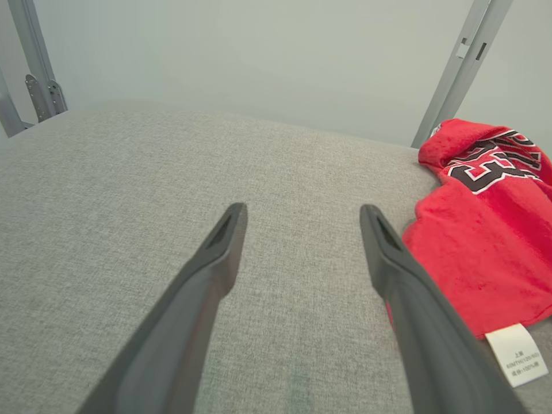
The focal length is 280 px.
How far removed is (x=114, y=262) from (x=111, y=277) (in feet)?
0.04

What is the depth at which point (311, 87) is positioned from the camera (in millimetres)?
653

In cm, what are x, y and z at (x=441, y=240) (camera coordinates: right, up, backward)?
(14.2, -2.8, -23.4)

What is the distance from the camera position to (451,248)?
0.23m

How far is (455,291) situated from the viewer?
204 millimetres

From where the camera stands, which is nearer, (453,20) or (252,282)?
(252,282)

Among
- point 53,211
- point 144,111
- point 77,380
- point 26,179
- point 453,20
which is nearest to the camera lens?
point 77,380

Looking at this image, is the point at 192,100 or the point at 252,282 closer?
the point at 252,282

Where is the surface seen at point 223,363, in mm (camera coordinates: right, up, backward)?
(-29, -87, -159)

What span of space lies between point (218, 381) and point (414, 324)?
4.99 inches

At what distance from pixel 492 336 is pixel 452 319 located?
0.17 m

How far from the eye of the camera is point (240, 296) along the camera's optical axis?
0.616ft

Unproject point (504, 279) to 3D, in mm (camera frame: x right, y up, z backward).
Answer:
(176, -56, -205)

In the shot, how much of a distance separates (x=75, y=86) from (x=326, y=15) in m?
0.67

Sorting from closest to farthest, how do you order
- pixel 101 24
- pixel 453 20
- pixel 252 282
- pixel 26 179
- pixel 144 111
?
pixel 252 282
pixel 26 179
pixel 144 111
pixel 453 20
pixel 101 24

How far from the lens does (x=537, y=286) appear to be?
202mm

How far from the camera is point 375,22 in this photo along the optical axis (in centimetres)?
55.0

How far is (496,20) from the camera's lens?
514mm

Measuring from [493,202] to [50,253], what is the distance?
0.38m

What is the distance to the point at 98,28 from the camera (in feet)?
2.11

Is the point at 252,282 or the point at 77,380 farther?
the point at 252,282

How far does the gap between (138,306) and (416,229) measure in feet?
0.73

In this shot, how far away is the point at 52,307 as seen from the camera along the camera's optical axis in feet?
0.56
